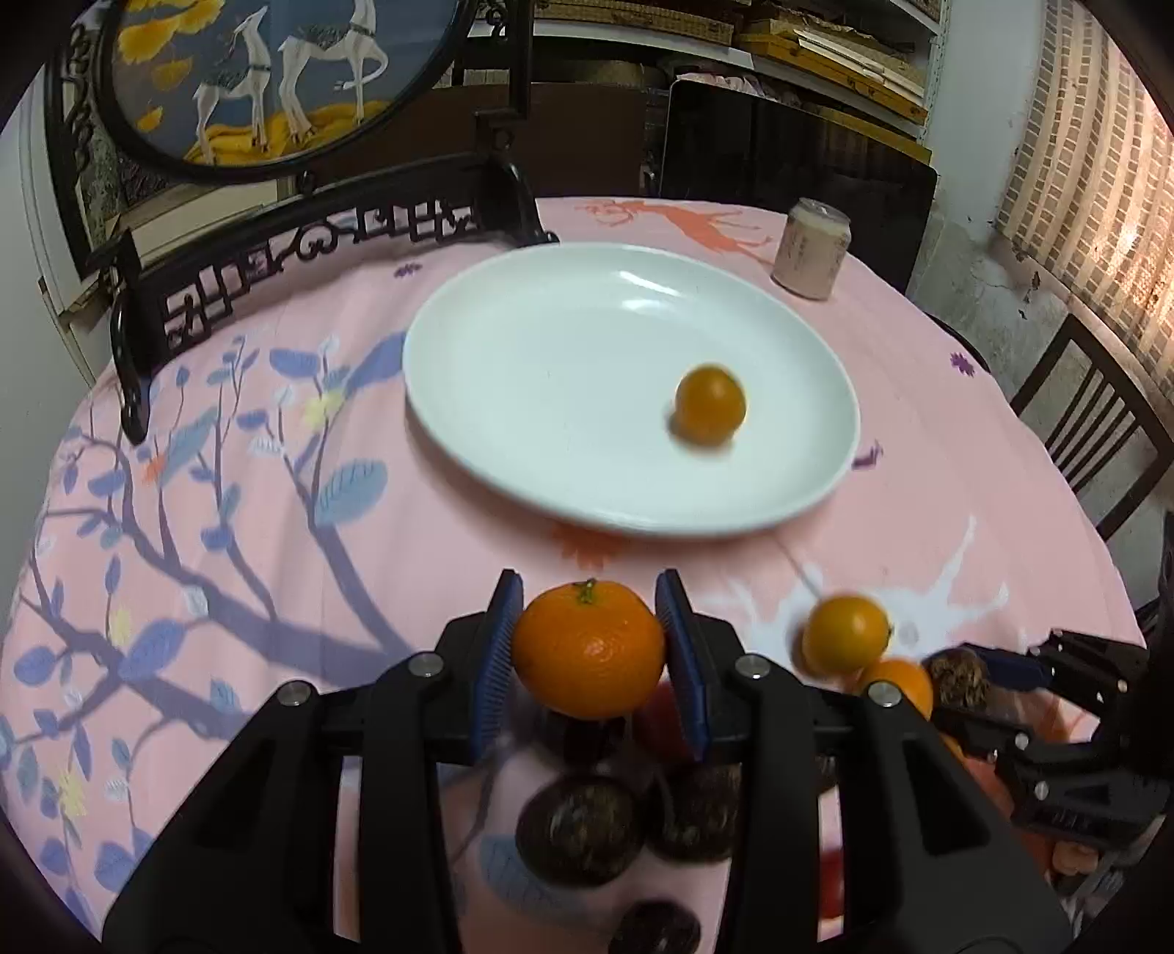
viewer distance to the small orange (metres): 0.21
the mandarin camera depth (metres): 0.10
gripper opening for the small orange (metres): 0.04
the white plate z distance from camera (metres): 0.25
